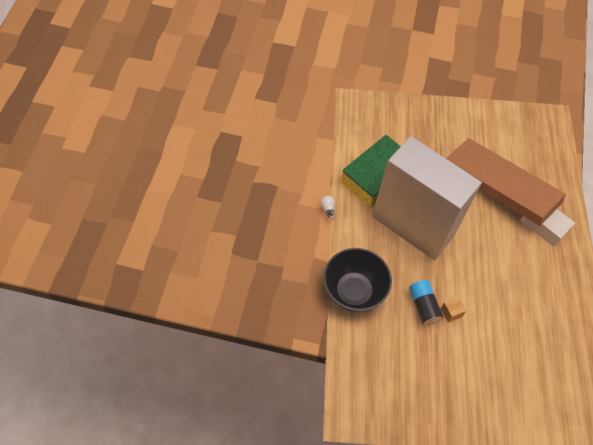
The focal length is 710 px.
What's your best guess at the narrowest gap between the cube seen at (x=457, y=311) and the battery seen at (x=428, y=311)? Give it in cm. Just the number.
0.8
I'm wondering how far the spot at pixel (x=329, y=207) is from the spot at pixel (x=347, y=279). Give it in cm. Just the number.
12.4
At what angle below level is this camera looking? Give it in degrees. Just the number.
61
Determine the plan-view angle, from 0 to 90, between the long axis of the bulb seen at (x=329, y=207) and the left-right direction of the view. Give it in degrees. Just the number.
80
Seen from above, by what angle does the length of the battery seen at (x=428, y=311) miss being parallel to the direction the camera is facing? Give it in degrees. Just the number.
20
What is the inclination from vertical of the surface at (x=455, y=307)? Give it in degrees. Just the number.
90
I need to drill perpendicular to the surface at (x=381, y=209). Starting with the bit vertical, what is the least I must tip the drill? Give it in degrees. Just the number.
90
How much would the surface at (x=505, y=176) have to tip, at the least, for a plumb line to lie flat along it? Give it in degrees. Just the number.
79
